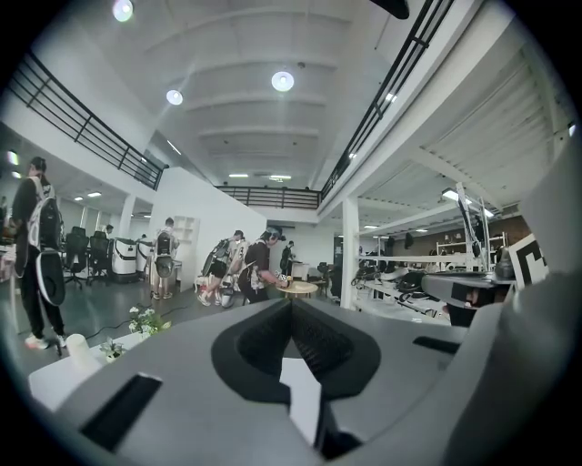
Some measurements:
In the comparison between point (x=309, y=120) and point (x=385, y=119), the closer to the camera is point (x=385, y=119).
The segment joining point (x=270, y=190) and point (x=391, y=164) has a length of 5.46 metres.
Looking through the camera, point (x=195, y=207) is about 4.08 metres away.
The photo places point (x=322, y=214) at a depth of 5.73 metres.
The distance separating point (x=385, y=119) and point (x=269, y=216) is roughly 5.41 metres.
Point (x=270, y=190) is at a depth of 6.52 metres.
